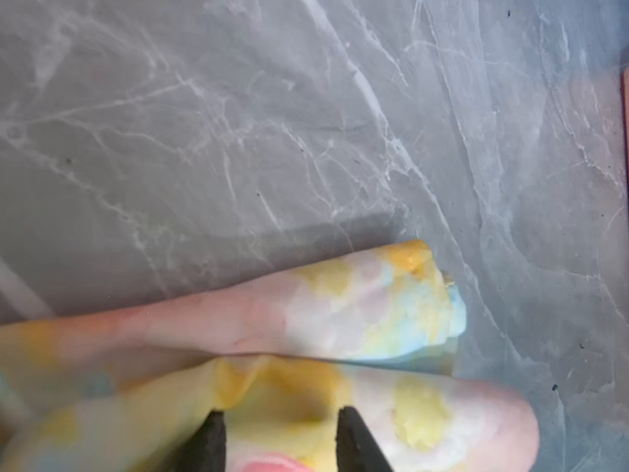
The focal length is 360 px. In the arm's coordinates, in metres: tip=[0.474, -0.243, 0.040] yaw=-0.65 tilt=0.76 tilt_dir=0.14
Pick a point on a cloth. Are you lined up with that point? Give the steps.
Cloth: at (10, 441)
Where the gripper would land if lowered vertically: (282, 424)
Error right in the image: about -0.059 m
Error up in the image: about 0.009 m (measured in the arm's xy plane; from this camera angle, the point appears below the landing spot)
Image right, in the arm's axes = (cos(yaw), sin(yaw)) = (cos(-0.65), sin(-0.65)) = (0.796, -0.605)
Image up, in the arm's axes = (-sin(yaw), cos(yaw)) = (0.605, 0.796)
Move = error right * image right + error up * image up = -0.059 * (0.796, -0.605) + 0.009 * (0.605, 0.796) = (-0.042, 0.043) m
New position = tip + move = (0.474, -0.243) + (-0.042, 0.043) = (0.432, -0.200) m
Distance to move = sqrt((-0.042)^2 + 0.043^2) = 0.060 m
Lined up (within 0.02 m)? 0.060 >= 0.02, so no
